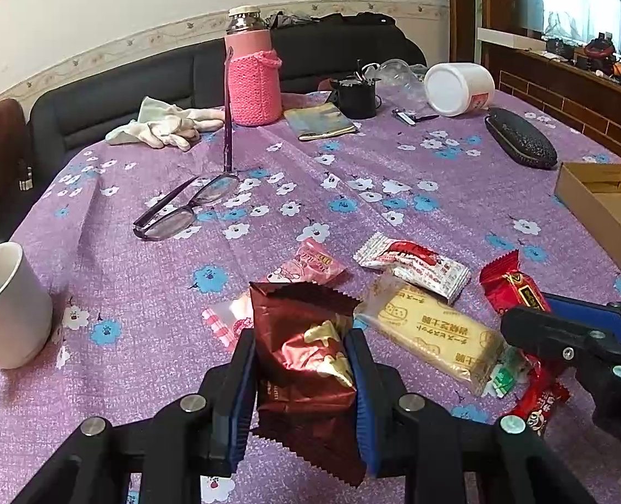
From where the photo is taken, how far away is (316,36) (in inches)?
49.14

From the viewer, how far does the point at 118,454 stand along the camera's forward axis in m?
0.061

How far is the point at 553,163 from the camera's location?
1.049 ft

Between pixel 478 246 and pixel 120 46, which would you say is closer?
pixel 478 246

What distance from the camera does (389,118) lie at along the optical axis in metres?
0.468

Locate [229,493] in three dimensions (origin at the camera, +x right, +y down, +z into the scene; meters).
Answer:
(-0.036, 0.112, 0.124)

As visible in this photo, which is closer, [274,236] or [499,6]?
[274,236]

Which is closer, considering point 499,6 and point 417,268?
point 417,268

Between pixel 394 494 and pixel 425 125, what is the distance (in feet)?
1.484

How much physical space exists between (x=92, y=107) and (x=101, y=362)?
1.400 metres

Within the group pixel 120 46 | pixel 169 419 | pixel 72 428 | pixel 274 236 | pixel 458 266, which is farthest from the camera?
pixel 120 46

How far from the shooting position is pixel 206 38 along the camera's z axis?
128.9 cm

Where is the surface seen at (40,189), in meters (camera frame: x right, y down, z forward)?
(-1.141, -0.264, 1.080)

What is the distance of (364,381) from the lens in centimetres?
9.0

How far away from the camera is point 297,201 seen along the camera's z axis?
0.982 feet

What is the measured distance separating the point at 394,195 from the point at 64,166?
143.1 centimetres

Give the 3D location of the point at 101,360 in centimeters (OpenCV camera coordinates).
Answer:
(-13.4, 7.0, 18.0)

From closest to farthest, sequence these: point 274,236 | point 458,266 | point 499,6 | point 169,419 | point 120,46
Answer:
point 169,419 → point 458,266 → point 274,236 → point 499,6 → point 120,46

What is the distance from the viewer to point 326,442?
0.308 feet

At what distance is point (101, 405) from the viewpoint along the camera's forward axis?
0.155 m

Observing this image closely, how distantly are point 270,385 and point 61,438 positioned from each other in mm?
152

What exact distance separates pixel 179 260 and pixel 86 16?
1.634 m

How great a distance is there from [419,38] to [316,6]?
23.21 inches
